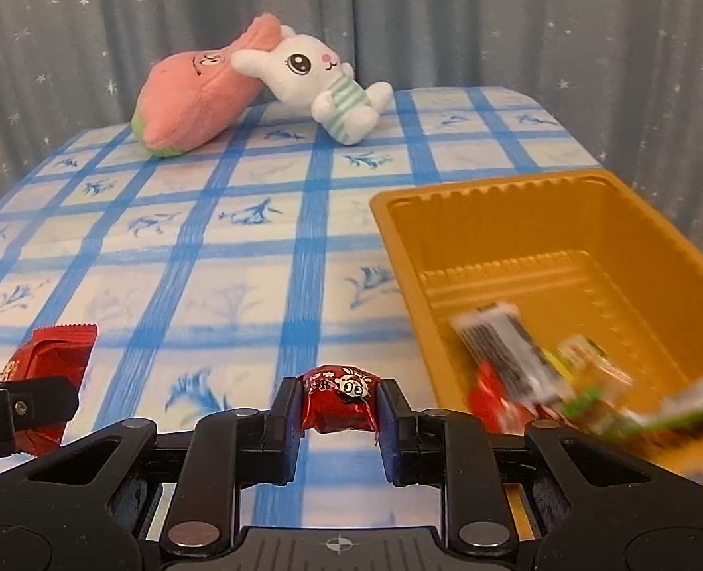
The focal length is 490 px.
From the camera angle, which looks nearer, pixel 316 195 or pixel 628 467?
pixel 628 467

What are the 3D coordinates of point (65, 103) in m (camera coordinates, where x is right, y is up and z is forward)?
(-0.546, 0.346, 0.793)

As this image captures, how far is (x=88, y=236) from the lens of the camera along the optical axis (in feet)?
1.561

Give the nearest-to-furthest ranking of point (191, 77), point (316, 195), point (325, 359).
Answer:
point (325, 359) < point (316, 195) < point (191, 77)

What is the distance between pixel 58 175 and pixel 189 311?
1.410ft

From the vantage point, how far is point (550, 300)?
35.2cm

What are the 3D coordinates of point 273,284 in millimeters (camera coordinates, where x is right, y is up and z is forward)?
(-62, 1, 393)

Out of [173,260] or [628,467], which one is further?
[173,260]

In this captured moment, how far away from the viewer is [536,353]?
0.281 metres

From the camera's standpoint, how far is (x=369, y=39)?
0.748 meters

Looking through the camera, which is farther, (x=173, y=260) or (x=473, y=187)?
(x=173, y=260)

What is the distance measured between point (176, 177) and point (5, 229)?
9.25 inches

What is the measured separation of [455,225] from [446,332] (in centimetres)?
8.8

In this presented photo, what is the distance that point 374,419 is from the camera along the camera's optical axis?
129 mm

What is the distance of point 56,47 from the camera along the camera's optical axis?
0.719 m

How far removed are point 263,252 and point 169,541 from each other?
38.0cm

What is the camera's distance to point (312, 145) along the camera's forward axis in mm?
602

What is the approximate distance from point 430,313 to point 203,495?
0.206m

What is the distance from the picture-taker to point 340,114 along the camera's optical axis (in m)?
0.552

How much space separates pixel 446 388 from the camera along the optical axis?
0.220m

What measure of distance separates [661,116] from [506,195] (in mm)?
792

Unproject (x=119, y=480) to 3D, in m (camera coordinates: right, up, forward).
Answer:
(-0.036, -0.031, 0.067)

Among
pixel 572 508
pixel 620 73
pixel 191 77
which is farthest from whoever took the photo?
pixel 620 73
